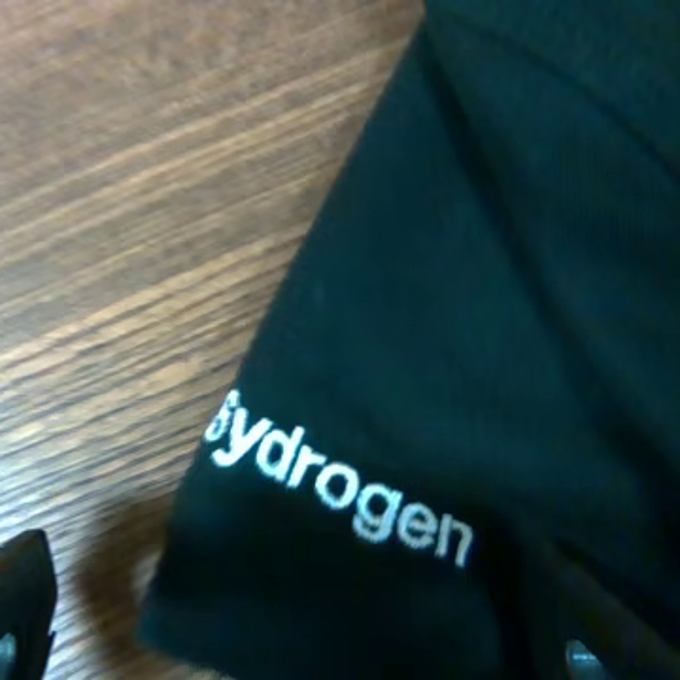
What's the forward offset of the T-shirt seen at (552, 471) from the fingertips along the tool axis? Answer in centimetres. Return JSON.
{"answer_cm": 1.3}

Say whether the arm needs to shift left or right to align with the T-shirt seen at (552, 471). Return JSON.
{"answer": "right"}

